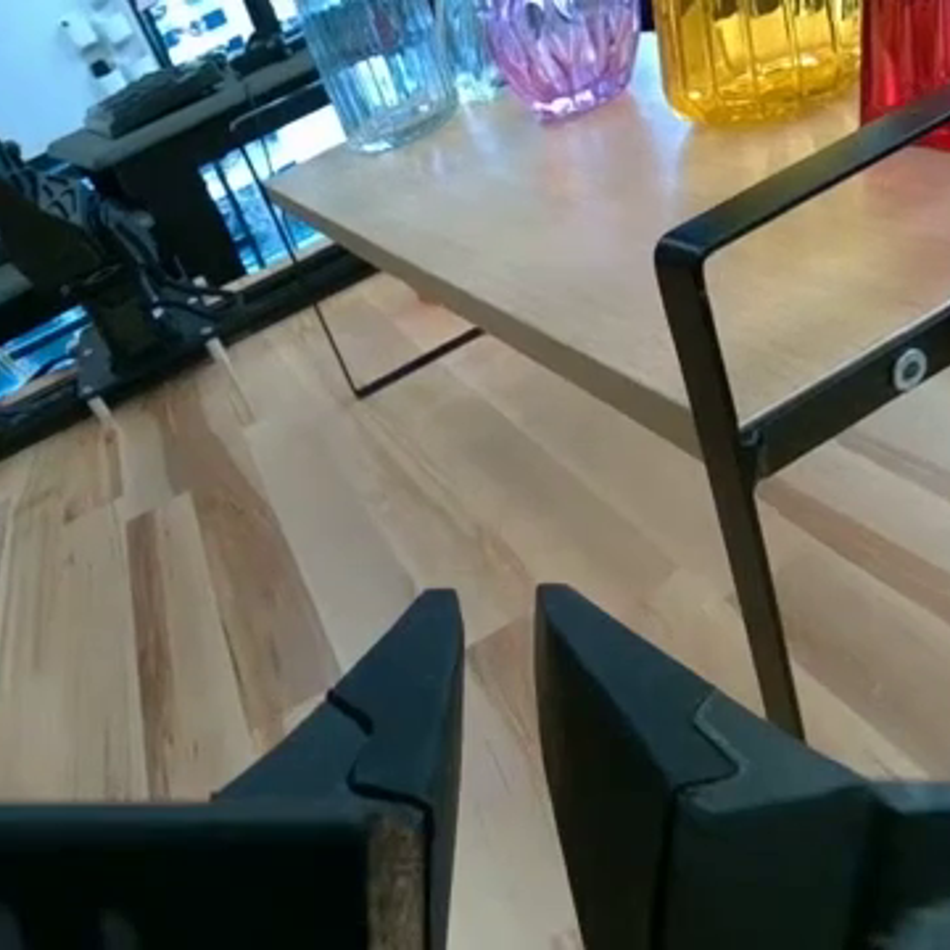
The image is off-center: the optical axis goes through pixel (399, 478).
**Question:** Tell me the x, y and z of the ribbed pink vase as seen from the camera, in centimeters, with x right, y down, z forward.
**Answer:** (5.9, -17.1, 33.4)

